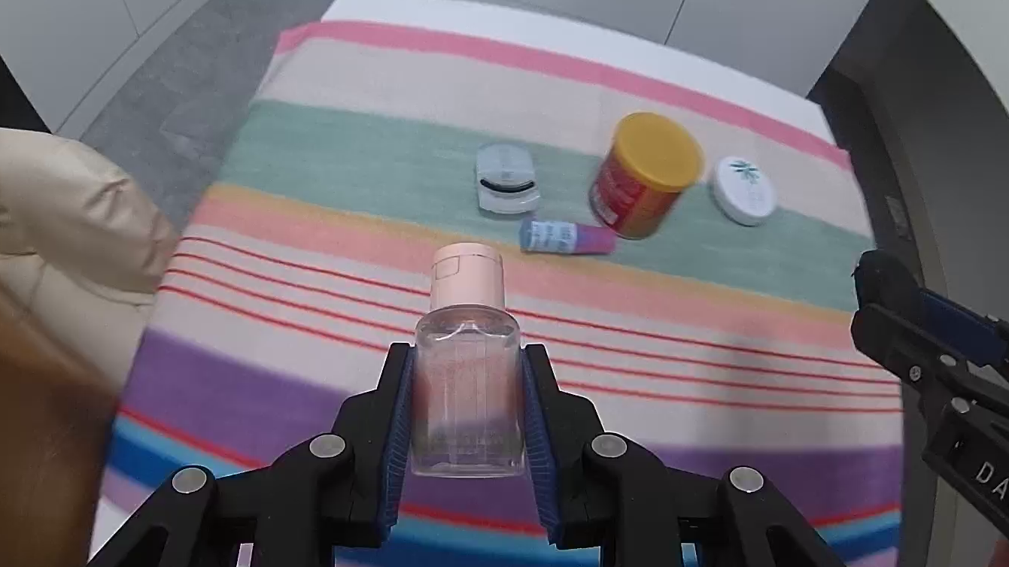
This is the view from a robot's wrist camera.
Could you tell me whether the pink cap located at (x=467, y=271) would fit into a gap 4.6 centimetres wide? Yes.
How far off is the bottle located at (x=467, y=390) from whoever took this picture in centimetres? Number only. 11.1
Next: the striped cloth or the pink cap located at (x=467, y=271), which is closer to the camera? pink cap
Determine the distance from the bottle located at (x=467, y=390) to the striped cloth located at (x=706, y=339). In centimetres, please. Number only. 21.1
